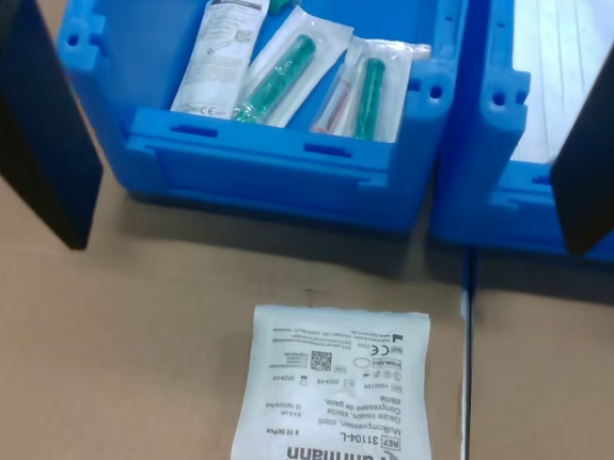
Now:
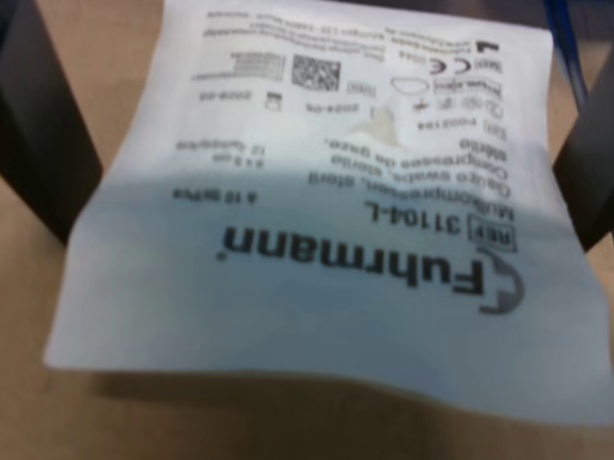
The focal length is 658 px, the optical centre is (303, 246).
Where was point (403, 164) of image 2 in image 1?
[357, 408]
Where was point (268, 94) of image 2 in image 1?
[301, 376]
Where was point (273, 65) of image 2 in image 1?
[303, 359]
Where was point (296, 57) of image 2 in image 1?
[312, 352]
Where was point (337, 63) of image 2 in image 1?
[330, 353]
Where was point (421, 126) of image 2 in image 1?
[365, 386]
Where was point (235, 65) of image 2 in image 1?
[286, 360]
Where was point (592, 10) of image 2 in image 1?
[487, 263]
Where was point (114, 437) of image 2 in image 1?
out of view
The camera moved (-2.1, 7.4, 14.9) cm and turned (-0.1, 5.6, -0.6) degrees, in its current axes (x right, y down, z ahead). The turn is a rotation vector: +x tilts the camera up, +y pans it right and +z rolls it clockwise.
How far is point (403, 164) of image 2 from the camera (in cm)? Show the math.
Same point in image 1: (357, 408)
Lens distortion: small
Without the rotation = (357, 408) rotated by (0.1, -5.6, 0.6) degrees = (291, 406)
Disparity in y = 406 - 164 = 242 px
Pixels from centre = 406 - 246 = 160 px
Depth = (focal length · move down - pixels from centre · move ahead) / disparity = (658 · 7.4 - 160 · 14.9) / 242 = (4869.2 - 2384) / 242 = 2485.2 / 242 = 10.3 cm
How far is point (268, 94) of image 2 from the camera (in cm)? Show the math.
Same point in image 1: (301, 376)
Lens distortion: small
Without the rotation = (301, 376) rotated by (0.1, -5.6, 0.6) degrees = (235, 375)
Disparity in y = 375 - 94 = 281 px
Pixels from centre = 375 - 246 = 129 px
Depth = (focal length · move down - pixels from centre · move ahead) / disparity = (658 · 7.4 - 129 · 14.9) / 281 = (4869.2 - 1922.1) / 281 = 2947.1 / 281 = 10.5 cm
